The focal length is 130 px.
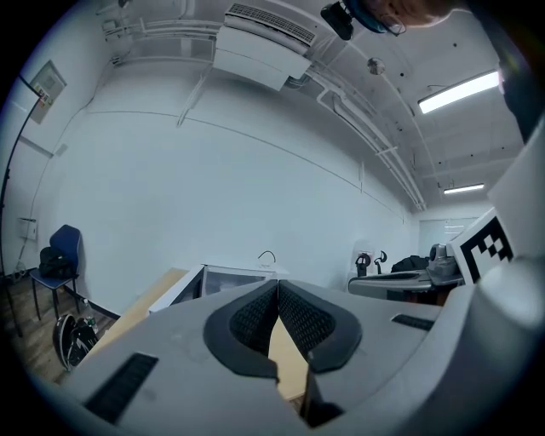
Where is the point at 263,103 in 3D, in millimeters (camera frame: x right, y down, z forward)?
(-124, -1352, 1226)

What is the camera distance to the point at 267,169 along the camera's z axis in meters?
1.193

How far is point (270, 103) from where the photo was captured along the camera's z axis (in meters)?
1.263

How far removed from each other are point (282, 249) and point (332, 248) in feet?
2.296

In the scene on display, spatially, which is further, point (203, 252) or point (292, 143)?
point (292, 143)

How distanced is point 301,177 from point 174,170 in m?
1.208

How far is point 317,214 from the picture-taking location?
4.610ft

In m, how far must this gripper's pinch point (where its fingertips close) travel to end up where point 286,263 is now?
1.175

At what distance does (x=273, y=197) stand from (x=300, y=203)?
30.1 centimetres

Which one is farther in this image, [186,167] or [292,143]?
[292,143]

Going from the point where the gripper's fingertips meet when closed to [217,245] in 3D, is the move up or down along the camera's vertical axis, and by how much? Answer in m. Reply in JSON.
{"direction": "down", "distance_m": 0.173}

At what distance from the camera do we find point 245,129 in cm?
112.2

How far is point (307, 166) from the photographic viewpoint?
139.9cm

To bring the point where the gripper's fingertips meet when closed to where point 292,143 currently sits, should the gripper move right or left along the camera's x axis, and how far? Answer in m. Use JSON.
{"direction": "right", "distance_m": 0.202}

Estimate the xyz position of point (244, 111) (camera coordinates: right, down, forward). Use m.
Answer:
(-0.312, -1.138, 1.126)

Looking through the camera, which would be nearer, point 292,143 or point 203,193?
point 203,193

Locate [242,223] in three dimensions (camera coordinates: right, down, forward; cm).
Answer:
(-26.7, 5.2, 106.0)

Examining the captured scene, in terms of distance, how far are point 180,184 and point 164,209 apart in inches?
9.11

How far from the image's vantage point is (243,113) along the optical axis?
3.680ft

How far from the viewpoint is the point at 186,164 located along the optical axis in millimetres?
892

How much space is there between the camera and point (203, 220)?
933 mm

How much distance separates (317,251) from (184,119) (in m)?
1.907

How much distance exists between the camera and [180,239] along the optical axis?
2.777 ft

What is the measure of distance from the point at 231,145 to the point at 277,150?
0.469 m

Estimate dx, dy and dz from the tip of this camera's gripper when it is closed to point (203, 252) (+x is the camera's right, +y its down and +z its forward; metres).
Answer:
(-0.556, 0.222, 0.806)
